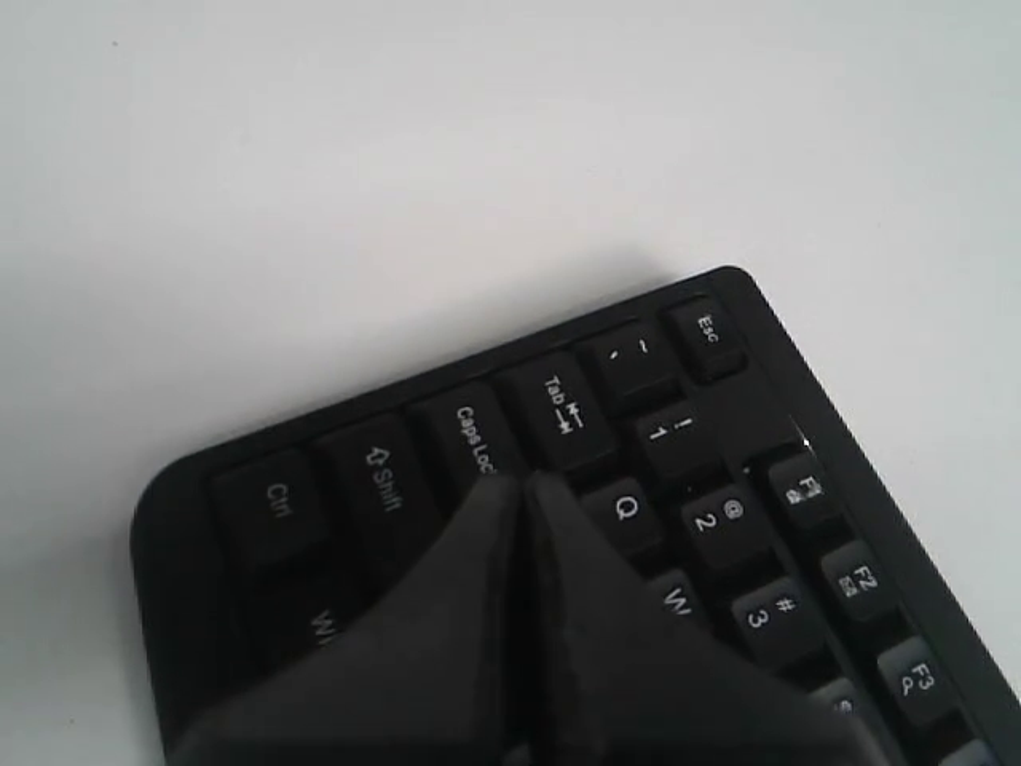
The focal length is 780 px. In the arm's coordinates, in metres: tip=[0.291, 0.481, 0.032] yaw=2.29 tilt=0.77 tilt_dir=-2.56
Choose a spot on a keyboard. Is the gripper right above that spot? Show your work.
Keyboard: at (704, 527)
Going straight down, the gripper lands at: (482, 602)
Offset right in the picture ~ 0.040 m
Offset up in the picture ~ 0.013 m
Picture right, in the arm's axes = (cos(yaw), sin(yaw)) = (cos(2.29), sin(2.29)) = (-0.659, 0.752)
Picture up, in the arm's axes = (-sin(yaw), cos(yaw)) = (-0.752, -0.659)
Move = offset right * picture right + offset up * picture up = 0.040 * (-0.659, 0.752) + 0.013 * (-0.752, -0.659) = (-0.036, 0.022) m
New position = tip + move = (0.291, 0.481) + (-0.036, 0.022) = (0.255, 0.503) m
Length of the move = sqrt((-0.036)**2 + 0.022**2) = 0.042 m
Lined up (within 0.02 m)? 0.042 >= 0.02, so no
